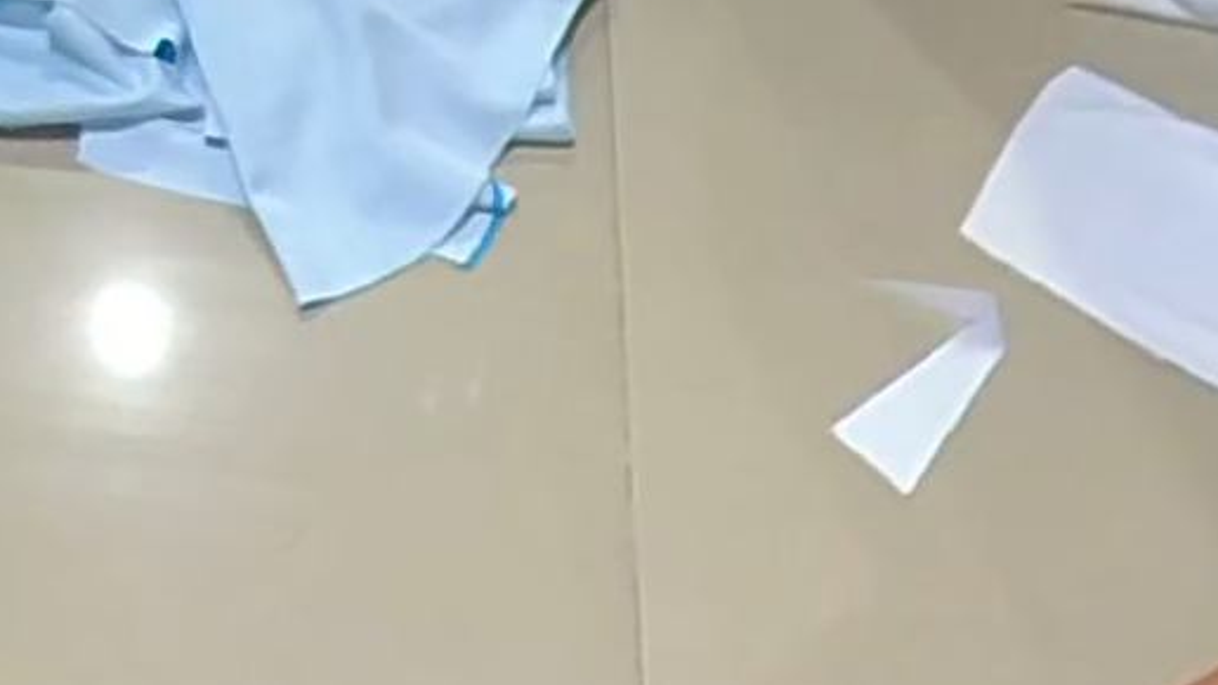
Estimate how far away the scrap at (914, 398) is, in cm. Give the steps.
Endpoints: (962, 288), (902, 496)
Actual size ~ 8.3 cm
Apparent size = sqrt((962 - 902)**2 + (496 - 288)**2) = 216 px
Focal length ~ 1620 px
Distance = focal length * actual size / apparent size = 1620 * 8.3 / 216 = 62.3 cm
